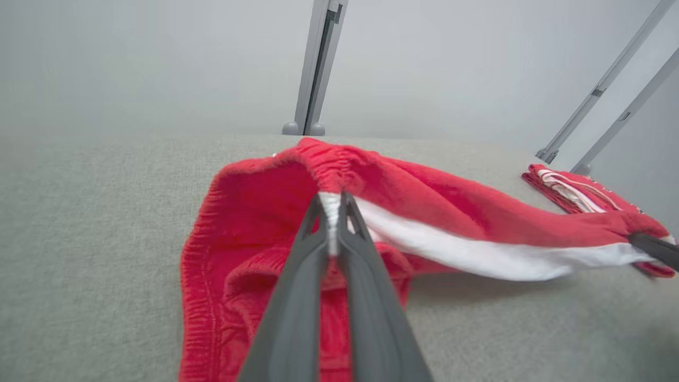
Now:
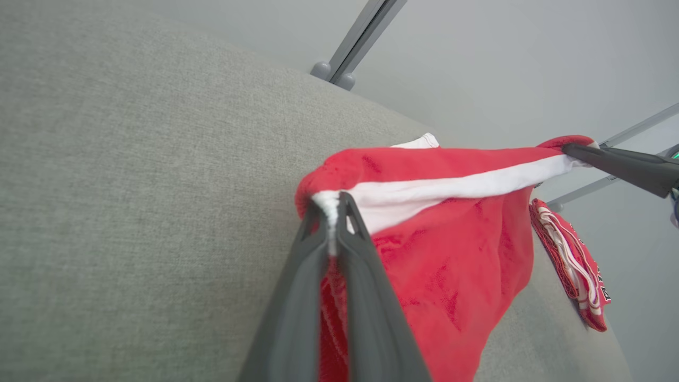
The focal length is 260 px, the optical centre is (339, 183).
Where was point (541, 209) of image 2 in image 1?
[540, 172]
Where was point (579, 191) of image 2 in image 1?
[597, 145]
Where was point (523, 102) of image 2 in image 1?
[491, 85]
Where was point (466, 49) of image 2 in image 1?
[409, 62]
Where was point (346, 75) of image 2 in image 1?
[314, 126]
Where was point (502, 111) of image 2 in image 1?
[475, 101]
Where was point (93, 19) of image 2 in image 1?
[50, 152]
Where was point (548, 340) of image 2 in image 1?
[598, 307]
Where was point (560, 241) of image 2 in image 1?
[575, 196]
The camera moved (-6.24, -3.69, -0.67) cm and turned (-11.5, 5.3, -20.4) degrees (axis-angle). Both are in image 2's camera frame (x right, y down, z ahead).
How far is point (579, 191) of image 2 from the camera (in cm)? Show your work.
Same point in image 1: (597, 145)
Lens distortion: too large to triangulate
Depth by eye ≈ 102.3 cm
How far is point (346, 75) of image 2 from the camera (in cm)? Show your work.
Same point in image 1: (314, 126)
Lens distortion: small
Corrected for the turn = (314, 126) rotated by (11.5, -5.3, 20.4) degrees = (320, 58)
Disparity in x = 320 - 346 = -26 px
Pixels from centre = 320 - 339 = -19 px
Depth = (focal length * move right - pixels from centre * move ahead) / disparity = (260 * (-6.24) - (-19) * (-0.67)) / (-26) = (-1622.4 - 12.73) / (-26) = -1635.13 / (-26) = 62.9 cm
